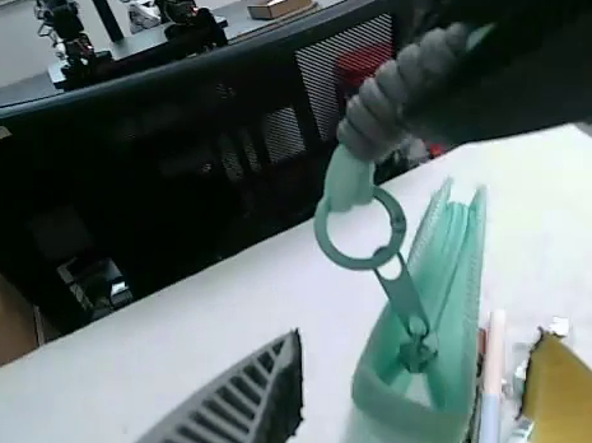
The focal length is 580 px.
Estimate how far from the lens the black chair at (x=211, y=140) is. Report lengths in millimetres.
Its depth is about 725 millimetres.

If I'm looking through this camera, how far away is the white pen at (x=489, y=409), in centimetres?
Around 31.9 centimetres.

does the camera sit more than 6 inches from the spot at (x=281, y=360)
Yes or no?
No.

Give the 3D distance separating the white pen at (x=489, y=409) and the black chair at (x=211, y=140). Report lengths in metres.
Roughly 0.503 metres.

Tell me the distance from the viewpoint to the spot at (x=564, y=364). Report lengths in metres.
I'd say 0.110 metres.

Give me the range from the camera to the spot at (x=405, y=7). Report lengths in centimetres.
About 70.4 centimetres.

